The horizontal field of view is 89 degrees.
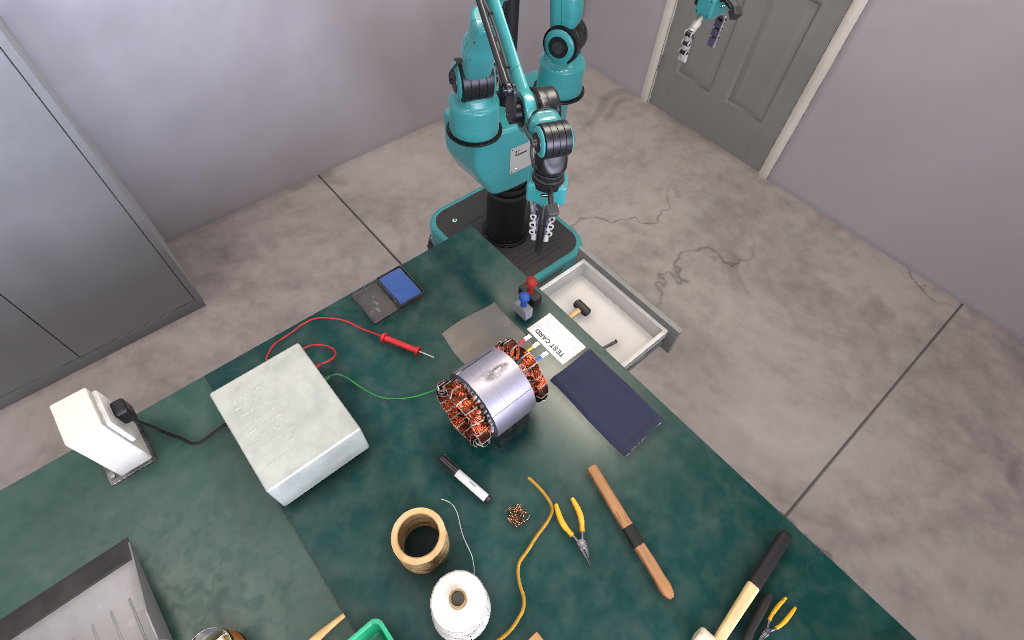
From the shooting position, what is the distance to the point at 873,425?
199.8cm

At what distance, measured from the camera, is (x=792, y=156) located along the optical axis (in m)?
2.612

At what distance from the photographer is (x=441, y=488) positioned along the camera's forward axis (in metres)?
1.040

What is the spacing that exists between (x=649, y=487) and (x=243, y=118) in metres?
2.179

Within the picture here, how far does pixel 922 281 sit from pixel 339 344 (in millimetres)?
2619

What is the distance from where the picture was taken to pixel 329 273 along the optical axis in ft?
7.516

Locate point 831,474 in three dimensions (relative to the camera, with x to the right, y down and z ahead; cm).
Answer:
(115.3, 55.8, 188.1)

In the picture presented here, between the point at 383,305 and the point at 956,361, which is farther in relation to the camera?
the point at 956,361

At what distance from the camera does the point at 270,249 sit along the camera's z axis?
7.717 feet

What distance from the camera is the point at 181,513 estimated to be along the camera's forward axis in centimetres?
99.1

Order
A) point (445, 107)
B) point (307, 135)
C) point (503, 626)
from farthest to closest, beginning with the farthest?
1. point (445, 107)
2. point (307, 135)
3. point (503, 626)

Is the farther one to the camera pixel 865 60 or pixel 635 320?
pixel 865 60

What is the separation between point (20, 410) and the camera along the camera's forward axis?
187.7 centimetres

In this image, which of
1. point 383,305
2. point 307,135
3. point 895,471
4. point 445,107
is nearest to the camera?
point 383,305

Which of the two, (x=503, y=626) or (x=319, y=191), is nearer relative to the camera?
(x=503, y=626)

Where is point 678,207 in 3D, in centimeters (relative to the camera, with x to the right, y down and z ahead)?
(84.0, -56.8, 262.9)

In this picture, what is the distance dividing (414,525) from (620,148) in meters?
2.444

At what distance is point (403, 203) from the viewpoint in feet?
8.383

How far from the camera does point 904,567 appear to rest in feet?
5.625

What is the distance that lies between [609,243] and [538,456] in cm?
157.9

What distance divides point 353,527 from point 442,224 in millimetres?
1410

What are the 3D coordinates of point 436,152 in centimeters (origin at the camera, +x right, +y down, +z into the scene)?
(-40.3, -89.4, 278.2)

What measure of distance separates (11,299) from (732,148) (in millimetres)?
3158
